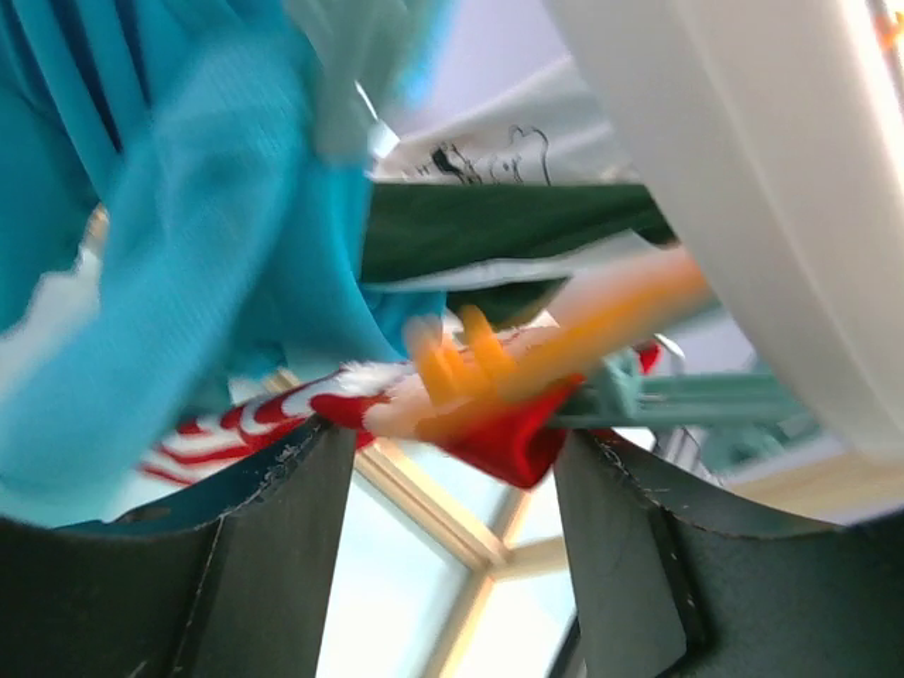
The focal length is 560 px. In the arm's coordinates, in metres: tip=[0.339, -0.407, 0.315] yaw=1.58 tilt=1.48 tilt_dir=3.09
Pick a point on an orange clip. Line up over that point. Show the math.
Orange clip: at (565, 353)
Spot straight below the gripper: (440, 407)
Offset right in the picture ≈ -0.002 m
Offset up in the picture ≈ -0.010 m (measured in the arm's xy plane; from this camera angle, the point appears above the landing spot)
Picture right, in the arm's axes = (cos(yaw), sin(yaw)) = (cos(1.58), sin(1.58)) = (-0.009, 1.000)
Picture up, in the arm's axes = (-sin(yaw), cos(yaw)) = (-1.000, -0.009)
Move = offset right × picture right + offset up × picture up = -0.002 × (-0.009, 1.000) + (-0.010) × (-1.000, -0.009) = (0.010, -0.002) m
Target = tip + move = (0.339, -0.407) + (0.010, -0.002) = (0.349, -0.409) m
Distance to move = √(0.010² + (-0.002)²) = 0.010 m
Lined up before the move (within 0.02 m)? 0.010 < 0.02, so yes
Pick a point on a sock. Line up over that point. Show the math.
Sock: at (480, 417)
Spot straight below the gripper: (440, 407)
Offset right in the picture ≈ -0.008 m (measured in the arm's xy plane; from this camera angle, the point appears right of the landing spot)
Offset up in the picture ≈ -0.017 m
Picture right, in the arm's axes = (cos(yaw), sin(yaw)) = (cos(1.58), sin(1.58)) = (-0.009, 1.000)
Picture up, in the arm's axes = (-sin(yaw), cos(yaw)) = (-1.000, -0.009)
Move = offset right × picture right + offset up × picture up = -0.008 × (-0.009, 1.000) + (-0.017) × (-1.000, -0.009) = (0.017, -0.008) m
Target = tip + move = (0.339, -0.407) + (0.017, -0.008) = (0.356, -0.415) m
Distance to move = √(0.017² + (-0.008)²) = 0.019 m
Lined up before the move (within 0.02 m)? 0.019 < 0.02, so yes
